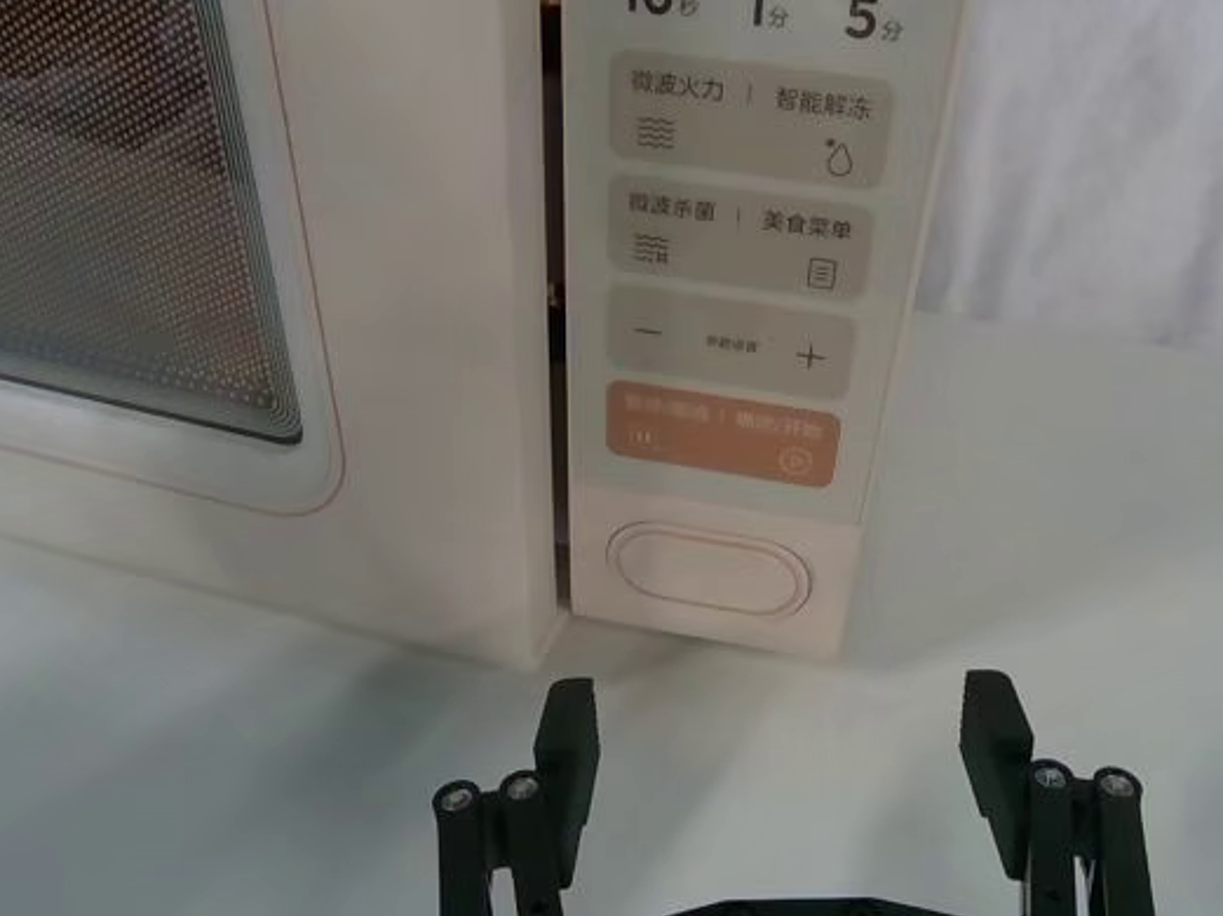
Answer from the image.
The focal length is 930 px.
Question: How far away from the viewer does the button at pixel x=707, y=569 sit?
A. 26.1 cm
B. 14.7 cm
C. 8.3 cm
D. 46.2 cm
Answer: A

